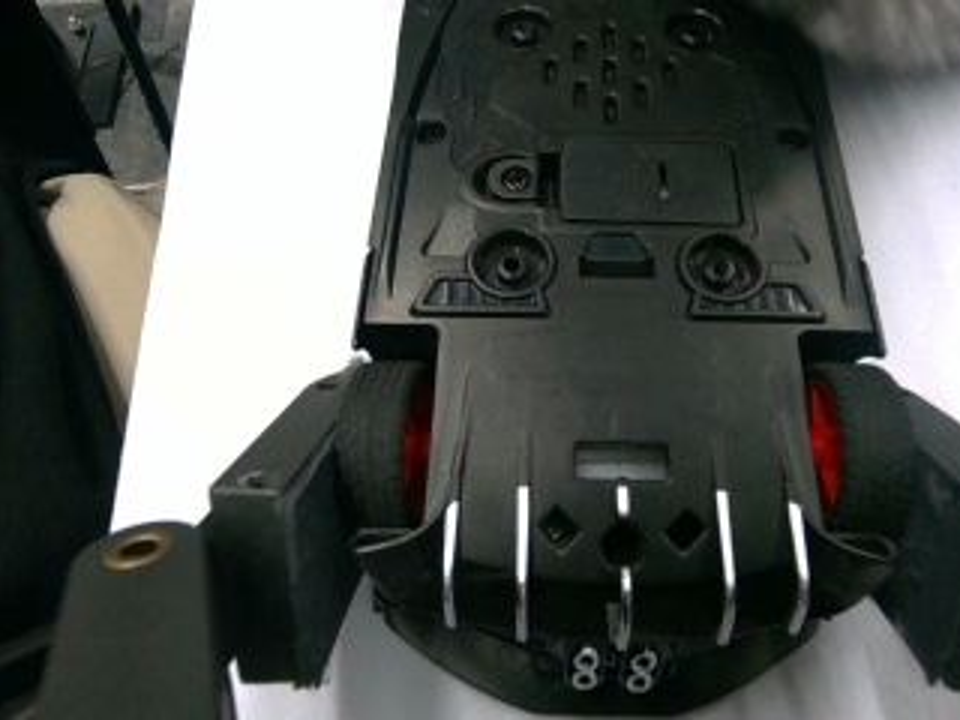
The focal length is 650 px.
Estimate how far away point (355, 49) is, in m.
0.15
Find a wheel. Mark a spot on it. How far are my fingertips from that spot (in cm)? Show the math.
Where the fingertips would meet: at (587, 398), depth ~ 11.2 cm
Wheel: at (385, 418), depth ~ 7.3 cm
Ahead = object depth - fingertip depth = 7.3 - 11.2 = -3.9 cm
Right of the fingertips ~ -2.6 cm
Down from the fingertips ~ 0.0 cm
Distance = sqrt(ahead**2 + right**2 + down**2) = sqrt((-3.9)**2 + (-2.6)**2 + 0.0**2) = 4.7 cm
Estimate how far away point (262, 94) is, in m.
0.15
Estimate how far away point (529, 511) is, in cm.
6.5
